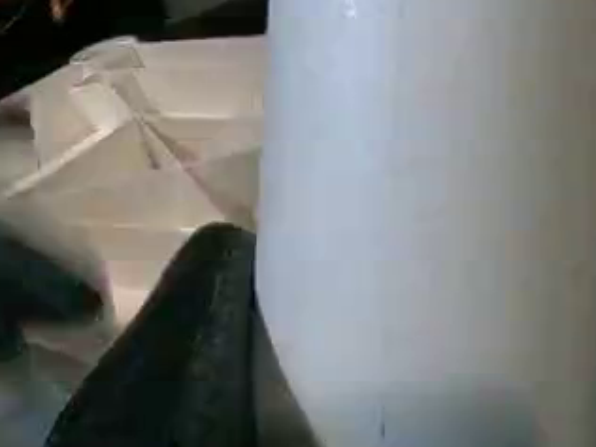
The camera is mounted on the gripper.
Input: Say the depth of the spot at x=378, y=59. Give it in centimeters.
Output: 7.2 cm
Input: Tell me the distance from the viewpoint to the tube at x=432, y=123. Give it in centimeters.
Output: 7.0 cm
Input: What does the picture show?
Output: A close-up of a large, smooth white object beside dark gripper fingers, with pale, angular, box-like material behind them.
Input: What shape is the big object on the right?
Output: It looks roughly cylindrical, with a rounded lower left edge.
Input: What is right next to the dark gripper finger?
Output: a large white object
